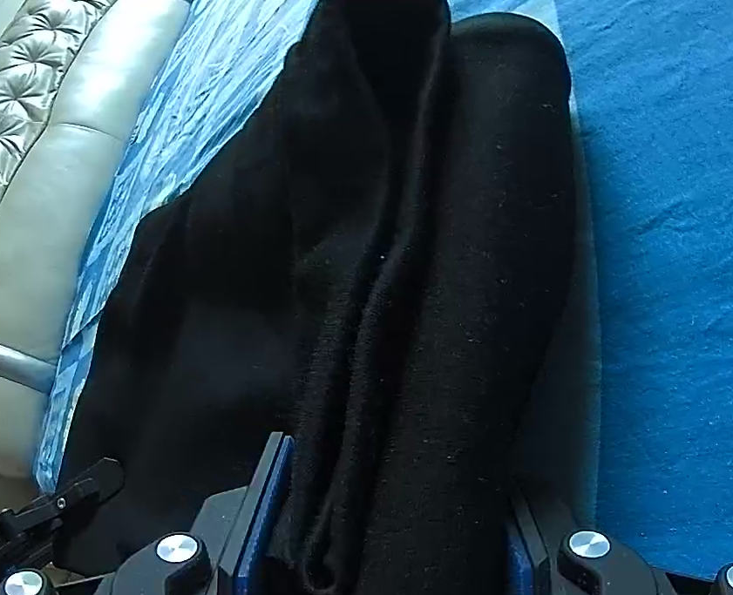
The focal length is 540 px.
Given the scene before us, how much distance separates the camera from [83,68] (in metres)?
1.26

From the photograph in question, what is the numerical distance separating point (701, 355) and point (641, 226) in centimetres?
3.5

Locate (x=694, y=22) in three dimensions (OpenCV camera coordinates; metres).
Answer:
(0.089, -0.077, 0.112)

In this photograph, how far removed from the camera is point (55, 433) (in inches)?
31.51

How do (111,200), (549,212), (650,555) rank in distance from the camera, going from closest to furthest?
(650,555), (549,212), (111,200)

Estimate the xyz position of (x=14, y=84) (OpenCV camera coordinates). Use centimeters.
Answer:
(-99.1, -60.3, 117.5)

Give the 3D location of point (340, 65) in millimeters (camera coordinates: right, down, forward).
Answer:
(-6, -55, 118)

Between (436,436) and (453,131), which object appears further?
(453,131)

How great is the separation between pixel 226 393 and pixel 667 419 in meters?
0.15

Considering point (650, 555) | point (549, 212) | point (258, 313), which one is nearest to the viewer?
point (650, 555)

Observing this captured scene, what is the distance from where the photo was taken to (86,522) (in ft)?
0.78

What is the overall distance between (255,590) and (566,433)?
7.3cm

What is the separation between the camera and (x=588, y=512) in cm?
9.9

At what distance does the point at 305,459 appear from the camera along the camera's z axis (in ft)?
0.33

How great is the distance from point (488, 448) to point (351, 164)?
0.07 m

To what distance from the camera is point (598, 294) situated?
0.12 meters

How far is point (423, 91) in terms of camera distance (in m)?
0.11

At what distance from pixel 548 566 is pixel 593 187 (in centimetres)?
9.4

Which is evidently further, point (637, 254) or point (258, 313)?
point (258, 313)

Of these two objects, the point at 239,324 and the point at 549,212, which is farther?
the point at 239,324

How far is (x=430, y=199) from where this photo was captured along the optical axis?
11.0 cm

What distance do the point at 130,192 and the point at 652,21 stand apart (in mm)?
1017

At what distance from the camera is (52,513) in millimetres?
233
